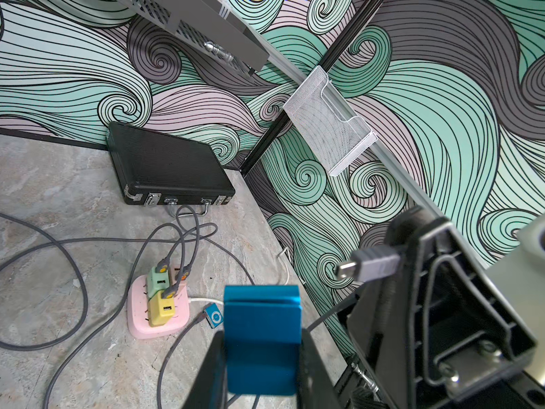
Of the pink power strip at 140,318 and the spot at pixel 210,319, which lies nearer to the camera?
The pink power strip at 140,318, it seems.

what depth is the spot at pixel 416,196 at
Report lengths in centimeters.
I'd estimate 60.3 centimeters.

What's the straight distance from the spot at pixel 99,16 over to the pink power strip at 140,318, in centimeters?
Looks like 50.7 centimeters.

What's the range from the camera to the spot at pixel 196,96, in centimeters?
Maybe 62.7 centimeters.

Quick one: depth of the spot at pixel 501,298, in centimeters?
Approximately 9.3 centimeters.

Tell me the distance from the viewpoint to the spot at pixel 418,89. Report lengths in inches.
Maybe 24.5 inches.

